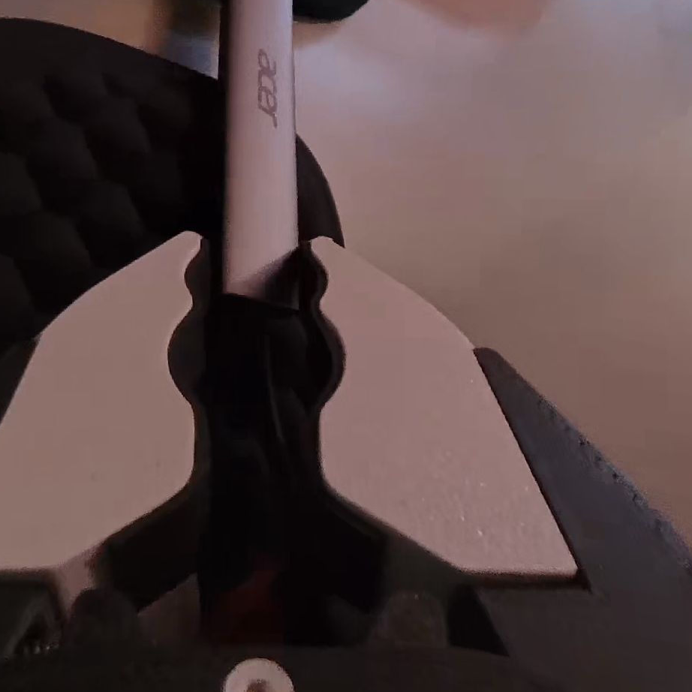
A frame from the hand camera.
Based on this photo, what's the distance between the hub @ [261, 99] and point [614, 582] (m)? 0.130
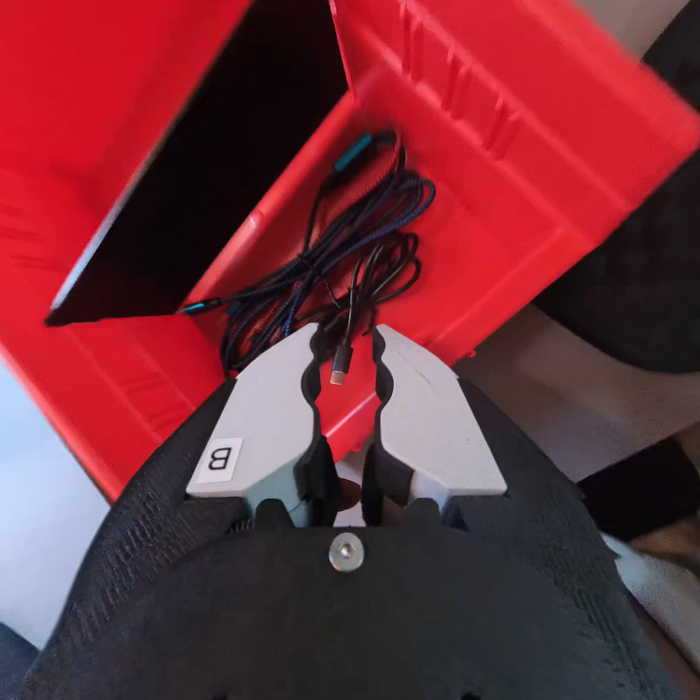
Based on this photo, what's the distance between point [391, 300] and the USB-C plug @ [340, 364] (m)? 0.053
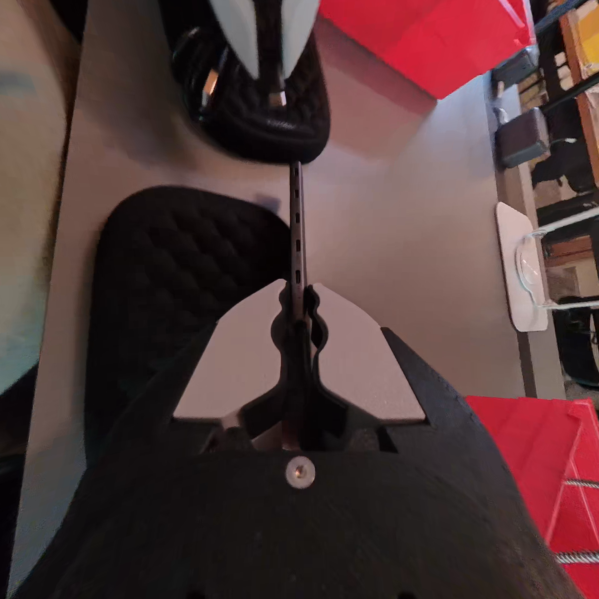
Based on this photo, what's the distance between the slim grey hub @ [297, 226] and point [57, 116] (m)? 0.139
